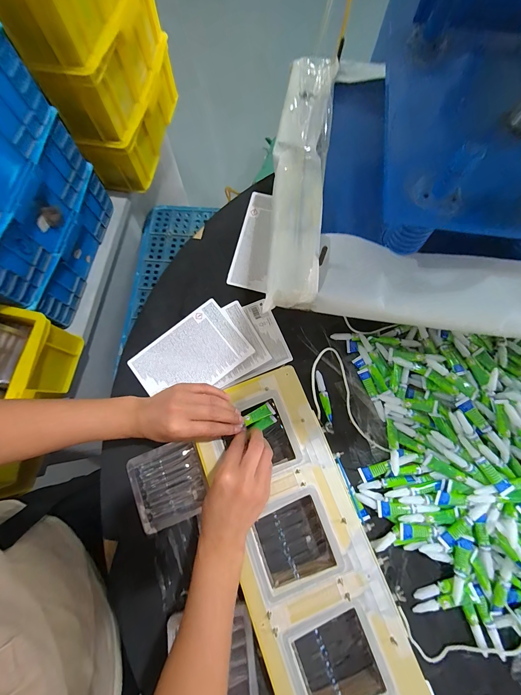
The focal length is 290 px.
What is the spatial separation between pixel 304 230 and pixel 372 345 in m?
0.214

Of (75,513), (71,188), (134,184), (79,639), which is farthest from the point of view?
(134,184)

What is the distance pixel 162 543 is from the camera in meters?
0.407

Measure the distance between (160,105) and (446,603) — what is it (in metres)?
1.157

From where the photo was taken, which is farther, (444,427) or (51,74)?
(51,74)

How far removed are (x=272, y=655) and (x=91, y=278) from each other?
0.788 m

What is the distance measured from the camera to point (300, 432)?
15.74 inches

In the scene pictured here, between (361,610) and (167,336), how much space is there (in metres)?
0.449

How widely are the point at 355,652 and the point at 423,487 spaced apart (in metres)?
0.216

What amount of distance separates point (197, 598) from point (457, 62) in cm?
66.4

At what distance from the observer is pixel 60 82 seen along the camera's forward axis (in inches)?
20.46

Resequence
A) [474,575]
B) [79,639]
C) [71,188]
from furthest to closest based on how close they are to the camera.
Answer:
[71,188], [474,575], [79,639]

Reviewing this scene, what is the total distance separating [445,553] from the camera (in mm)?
383

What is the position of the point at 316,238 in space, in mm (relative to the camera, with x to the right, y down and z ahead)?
(67, -130, 345)

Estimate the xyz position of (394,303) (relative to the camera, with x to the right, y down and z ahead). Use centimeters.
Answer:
(16.0, -5.2, 34.4)

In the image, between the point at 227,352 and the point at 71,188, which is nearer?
the point at 227,352

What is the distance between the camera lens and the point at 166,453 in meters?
0.426

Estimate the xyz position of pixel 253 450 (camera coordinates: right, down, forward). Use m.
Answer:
(-0.008, 0.123, 0.341)

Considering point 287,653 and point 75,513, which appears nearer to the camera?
point 287,653

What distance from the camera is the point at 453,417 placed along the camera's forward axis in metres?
0.408

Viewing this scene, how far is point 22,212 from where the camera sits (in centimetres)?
50.8

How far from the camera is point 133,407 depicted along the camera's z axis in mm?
376

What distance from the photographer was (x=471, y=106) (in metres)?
0.325
